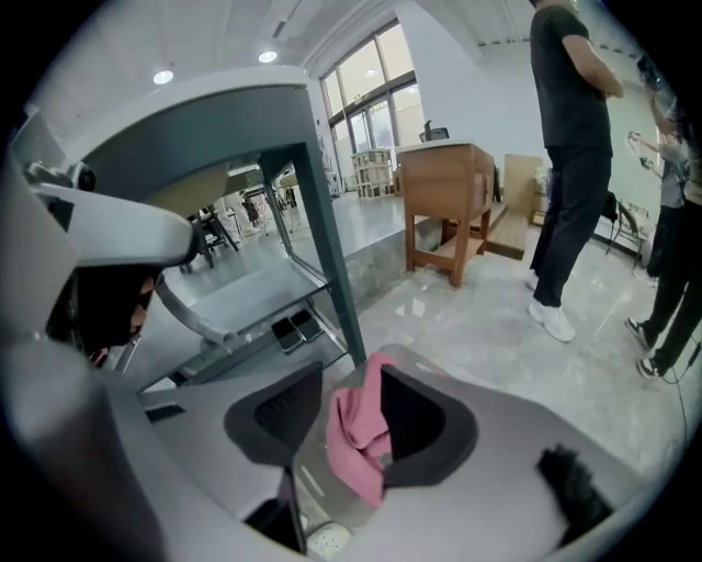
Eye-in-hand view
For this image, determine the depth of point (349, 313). 12.6 in.
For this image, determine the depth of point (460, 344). 23.5 in.
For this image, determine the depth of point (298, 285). 14.8 in.
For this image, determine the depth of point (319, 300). 30.2 in.
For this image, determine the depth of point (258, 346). 21.8 in.
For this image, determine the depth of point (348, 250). 32.7 in.
